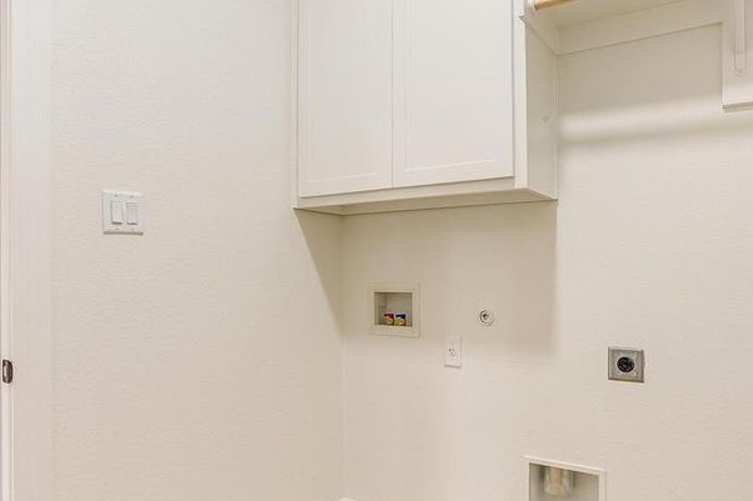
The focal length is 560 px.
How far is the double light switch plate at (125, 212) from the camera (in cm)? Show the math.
Edges: (122, 191), (122, 234)
Physical span: about 12.3 cm
Apparent span = 234 - 191 = 43 px
Depth = focal length * physical span / apparent span = 560 * 12.3 / 43 = 160.2 cm
